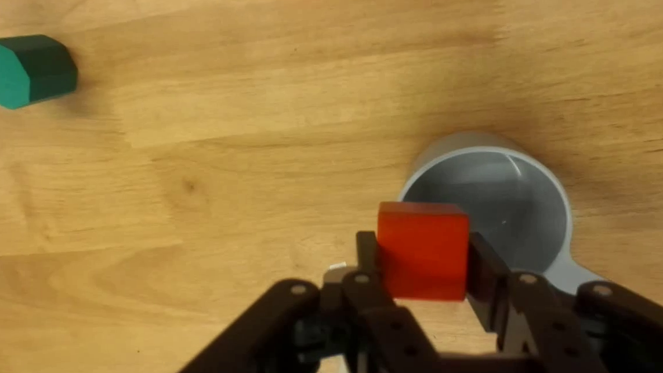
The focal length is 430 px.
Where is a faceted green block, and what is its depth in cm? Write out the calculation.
Position in the image: (23, 67)
Edges: (14, 37), (33, 102)
Apparent size = √((33 − 14)² + (102 − 37)²) = 68 px
Real size ≈ 3.8 cm
Depth = focal length × real size ÷ apparent size = 430 × 3.8 ÷ 68 = 24.0 cm
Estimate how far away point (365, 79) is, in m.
0.248
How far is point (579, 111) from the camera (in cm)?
23.6
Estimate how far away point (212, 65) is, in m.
0.260
